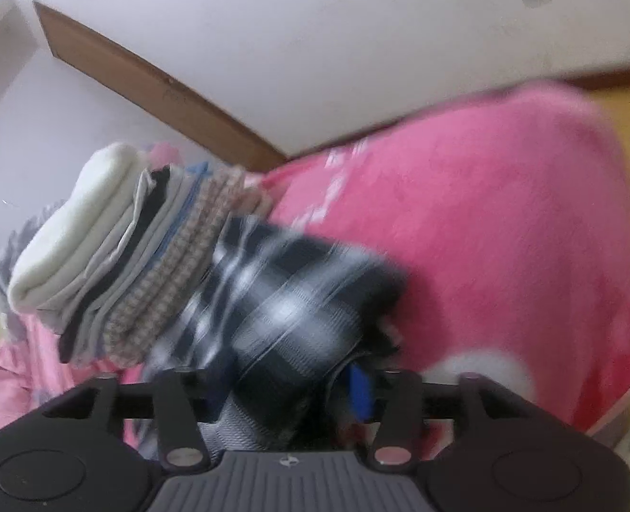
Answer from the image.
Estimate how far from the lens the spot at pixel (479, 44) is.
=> Around 71.4 cm.
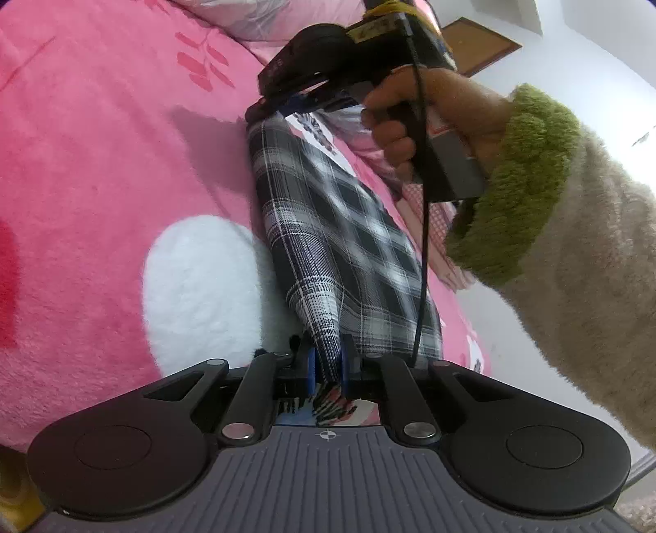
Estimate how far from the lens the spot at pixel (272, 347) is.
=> Around 14.3 cm.
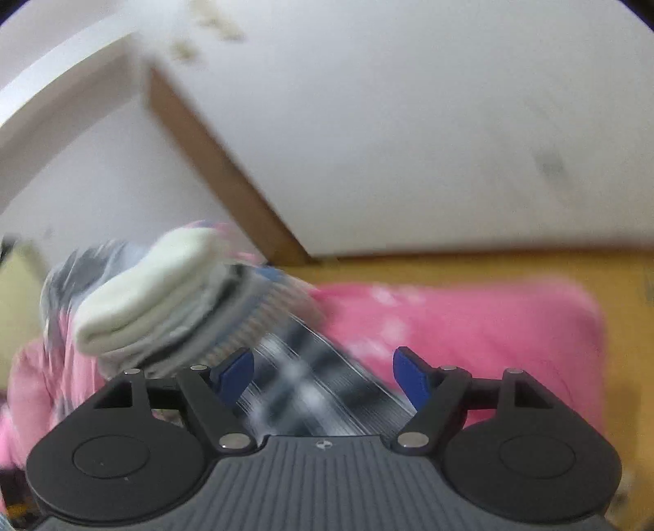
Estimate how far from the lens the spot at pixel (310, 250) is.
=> Around 210.1 cm.
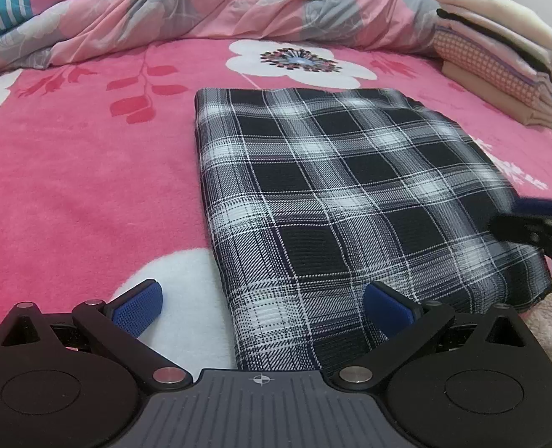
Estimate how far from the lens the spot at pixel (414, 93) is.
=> Around 43.7 cm.
